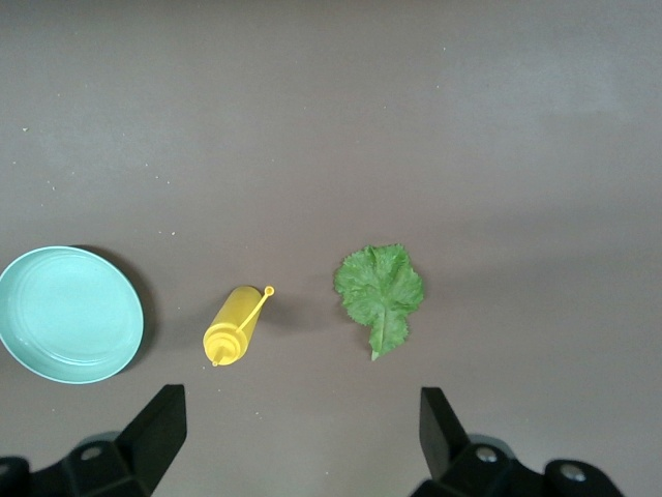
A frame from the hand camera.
Question: Looking at this image, would you say the crinkled green lettuce leaf sits more than 20 cm from the gripper's fingertips in a direct line?
Answer: yes

Question: in the image, relative to the crinkled green lettuce leaf, is the yellow squeeze bottle left or right?
Answer: left

Question: Moving 40 cm along the pointing direction, do the gripper's fingertips overshoot the yellow squeeze bottle?
Answer: yes

